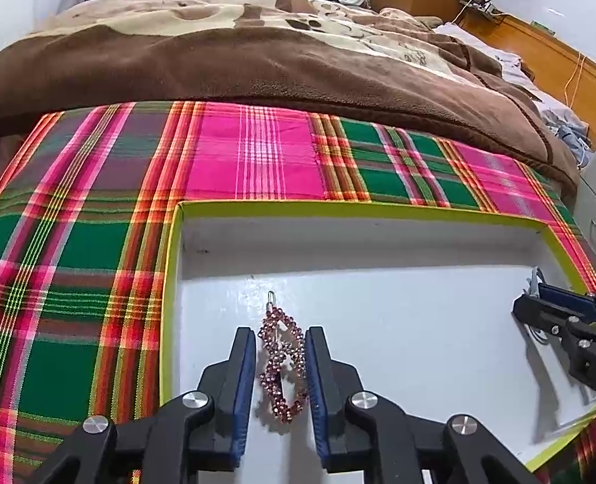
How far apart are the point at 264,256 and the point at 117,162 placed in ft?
0.430

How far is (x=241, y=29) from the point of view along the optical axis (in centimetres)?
60.3

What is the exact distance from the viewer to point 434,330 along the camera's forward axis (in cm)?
16.6

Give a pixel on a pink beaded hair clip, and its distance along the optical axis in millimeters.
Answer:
[283,373], 134 millimeters

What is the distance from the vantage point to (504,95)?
87.2 cm

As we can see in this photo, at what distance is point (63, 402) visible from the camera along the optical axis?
0.101 metres

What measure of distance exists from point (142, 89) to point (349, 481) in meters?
0.581

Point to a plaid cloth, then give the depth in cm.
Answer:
(73,263), 14.6 cm

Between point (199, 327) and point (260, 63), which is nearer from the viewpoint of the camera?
point (199, 327)

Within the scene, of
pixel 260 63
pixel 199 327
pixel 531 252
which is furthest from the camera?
pixel 260 63

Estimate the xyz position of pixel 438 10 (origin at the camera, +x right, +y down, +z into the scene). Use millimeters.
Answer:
(943, -1526, 1629)

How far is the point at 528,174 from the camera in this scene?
13.86 inches

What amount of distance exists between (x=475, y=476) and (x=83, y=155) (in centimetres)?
27.2

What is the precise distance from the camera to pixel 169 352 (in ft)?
0.343

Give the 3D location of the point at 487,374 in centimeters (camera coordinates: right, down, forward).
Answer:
(10.7, 7.3, 15.2)

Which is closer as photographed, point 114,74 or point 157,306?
point 157,306

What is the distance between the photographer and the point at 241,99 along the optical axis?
20.68 inches

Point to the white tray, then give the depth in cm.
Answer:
(394, 247), 19.5 cm

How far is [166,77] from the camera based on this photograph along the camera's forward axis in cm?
48.2

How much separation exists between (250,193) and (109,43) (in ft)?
1.839
